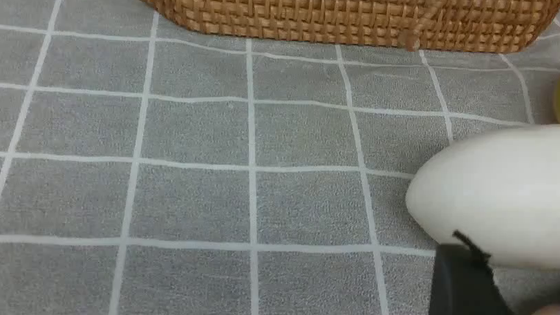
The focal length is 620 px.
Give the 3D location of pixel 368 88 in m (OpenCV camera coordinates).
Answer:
(0.044, -0.035, 0.309)

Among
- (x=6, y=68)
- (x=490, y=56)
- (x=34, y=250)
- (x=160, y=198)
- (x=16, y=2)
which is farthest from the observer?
(x=490, y=56)

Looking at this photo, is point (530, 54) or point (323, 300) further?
point (530, 54)

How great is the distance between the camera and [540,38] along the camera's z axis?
365 mm

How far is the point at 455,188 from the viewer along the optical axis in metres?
0.224

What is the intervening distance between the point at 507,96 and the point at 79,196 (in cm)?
21.7

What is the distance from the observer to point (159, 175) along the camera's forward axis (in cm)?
25.3

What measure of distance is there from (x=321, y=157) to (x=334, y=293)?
6.6 centimetres

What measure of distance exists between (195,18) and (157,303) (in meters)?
0.152

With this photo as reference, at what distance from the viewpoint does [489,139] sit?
0.765ft

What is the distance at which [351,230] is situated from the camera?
0.250m

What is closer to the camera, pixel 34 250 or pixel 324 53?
pixel 34 250

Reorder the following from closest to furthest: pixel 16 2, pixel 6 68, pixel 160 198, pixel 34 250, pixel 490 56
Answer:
pixel 34 250, pixel 160 198, pixel 6 68, pixel 16 2, pixel 490 56

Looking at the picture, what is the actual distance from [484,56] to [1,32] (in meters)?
0.249

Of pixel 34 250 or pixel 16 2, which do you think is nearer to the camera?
pixel 34 250

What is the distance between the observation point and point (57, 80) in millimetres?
279

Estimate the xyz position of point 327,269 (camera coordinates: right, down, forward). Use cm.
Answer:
(1.8, 4.2, 23.7)

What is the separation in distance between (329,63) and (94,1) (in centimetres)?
12.5

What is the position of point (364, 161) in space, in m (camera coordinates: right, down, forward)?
(0.037, 0.002, 0.276)

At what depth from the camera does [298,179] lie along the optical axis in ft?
0.865

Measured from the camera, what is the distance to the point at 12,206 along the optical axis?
23.3 cm

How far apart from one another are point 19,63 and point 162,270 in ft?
0.411

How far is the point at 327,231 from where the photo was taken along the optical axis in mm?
248
